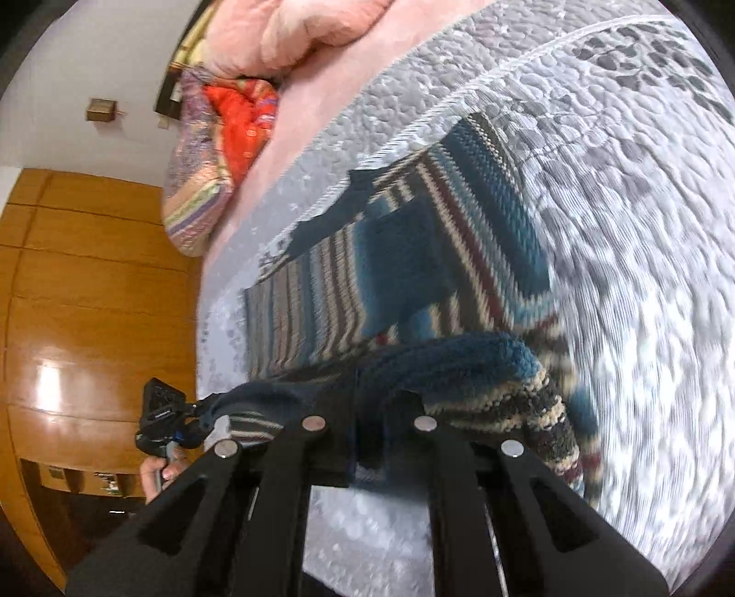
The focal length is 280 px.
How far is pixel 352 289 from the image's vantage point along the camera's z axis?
1.021 ft

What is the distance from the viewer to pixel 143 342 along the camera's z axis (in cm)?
166.1

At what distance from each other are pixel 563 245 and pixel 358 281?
206 millimetres

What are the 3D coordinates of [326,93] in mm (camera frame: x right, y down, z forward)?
(-87, -424, 455)

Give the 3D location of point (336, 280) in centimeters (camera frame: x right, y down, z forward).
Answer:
(-4.0, -2.7, 33.6)

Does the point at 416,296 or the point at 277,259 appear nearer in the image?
the point at 416,296

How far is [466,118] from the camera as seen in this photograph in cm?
20.1

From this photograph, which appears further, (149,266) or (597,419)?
(149,266)

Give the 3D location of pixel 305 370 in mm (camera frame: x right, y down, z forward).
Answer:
(-85, 89, 365)

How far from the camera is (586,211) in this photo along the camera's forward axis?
5.96 inches

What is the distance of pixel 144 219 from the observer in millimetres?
1889

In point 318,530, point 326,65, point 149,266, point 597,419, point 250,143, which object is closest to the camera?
point 597,419

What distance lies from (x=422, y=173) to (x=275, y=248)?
1.110ft

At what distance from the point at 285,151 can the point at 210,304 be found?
58.4cm

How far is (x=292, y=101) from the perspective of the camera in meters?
0.594

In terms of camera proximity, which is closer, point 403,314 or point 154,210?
point 403,314

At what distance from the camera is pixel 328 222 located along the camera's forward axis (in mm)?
368

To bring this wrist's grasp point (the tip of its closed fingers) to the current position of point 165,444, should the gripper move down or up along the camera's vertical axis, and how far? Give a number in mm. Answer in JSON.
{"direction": "down", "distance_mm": 174}

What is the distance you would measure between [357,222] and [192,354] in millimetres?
2212

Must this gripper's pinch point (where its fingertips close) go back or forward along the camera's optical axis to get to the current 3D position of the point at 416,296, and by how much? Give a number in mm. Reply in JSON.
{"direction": "forward", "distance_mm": 113}

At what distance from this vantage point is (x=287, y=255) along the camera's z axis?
0.447 meters

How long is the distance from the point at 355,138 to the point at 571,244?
32.7 centimetres

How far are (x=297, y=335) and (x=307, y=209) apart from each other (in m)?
0.200

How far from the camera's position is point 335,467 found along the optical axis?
0.064m

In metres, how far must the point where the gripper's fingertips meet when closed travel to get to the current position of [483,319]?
0.104

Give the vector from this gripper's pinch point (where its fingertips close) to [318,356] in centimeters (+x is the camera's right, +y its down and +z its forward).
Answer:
(-6.6, 2.9, 22.0)

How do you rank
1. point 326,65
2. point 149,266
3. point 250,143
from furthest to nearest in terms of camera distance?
point 149,266, point 250,143, point 326,65
